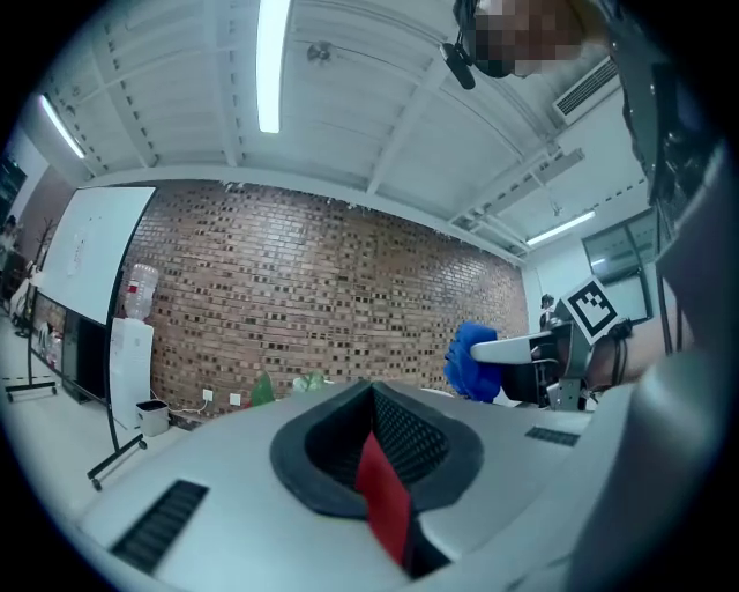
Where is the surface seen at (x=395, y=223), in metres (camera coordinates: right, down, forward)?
(0.351, -0.929, 2.356)

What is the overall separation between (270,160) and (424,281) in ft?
9.008

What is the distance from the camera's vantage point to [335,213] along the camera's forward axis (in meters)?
2.060

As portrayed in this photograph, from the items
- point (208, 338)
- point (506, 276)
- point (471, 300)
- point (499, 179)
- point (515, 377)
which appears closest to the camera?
point (515, 377)

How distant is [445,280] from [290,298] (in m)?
2.023

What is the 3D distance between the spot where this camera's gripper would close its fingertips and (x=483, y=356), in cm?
15.8

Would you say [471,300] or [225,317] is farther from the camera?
[471,300]

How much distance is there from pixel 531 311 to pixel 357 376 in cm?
396.6

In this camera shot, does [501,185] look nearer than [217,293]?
No

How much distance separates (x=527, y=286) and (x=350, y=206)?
13.624 ft

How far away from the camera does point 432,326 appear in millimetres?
2137

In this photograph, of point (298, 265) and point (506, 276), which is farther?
point (506, 276)

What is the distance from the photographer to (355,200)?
2224 millimetres

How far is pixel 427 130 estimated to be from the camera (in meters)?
1.582

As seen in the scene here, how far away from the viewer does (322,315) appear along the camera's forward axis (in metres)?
1.694

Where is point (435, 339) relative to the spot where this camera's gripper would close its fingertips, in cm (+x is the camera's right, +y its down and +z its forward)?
(82.3, 56.9, 200.2)

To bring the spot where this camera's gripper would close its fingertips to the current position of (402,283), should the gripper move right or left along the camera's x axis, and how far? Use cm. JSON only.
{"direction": "right", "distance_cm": 38.5}

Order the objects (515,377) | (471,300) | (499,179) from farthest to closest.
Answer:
(471,300) > (499,179) > (515,377)

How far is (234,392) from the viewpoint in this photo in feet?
4.016

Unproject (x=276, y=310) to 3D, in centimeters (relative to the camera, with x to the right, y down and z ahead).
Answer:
(-88.6, 19.1, 154.7)

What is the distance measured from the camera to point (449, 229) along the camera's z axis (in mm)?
2749

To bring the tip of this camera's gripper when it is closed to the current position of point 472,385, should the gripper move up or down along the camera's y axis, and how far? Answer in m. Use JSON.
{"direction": "down", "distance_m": 0.067}

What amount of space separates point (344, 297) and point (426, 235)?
1596 mm

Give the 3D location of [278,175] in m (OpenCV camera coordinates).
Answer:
(-1.206, -1.521, 1.931)

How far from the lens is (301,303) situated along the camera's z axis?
165.1 cm

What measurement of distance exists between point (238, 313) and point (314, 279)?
815 mm

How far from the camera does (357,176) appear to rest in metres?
2.327
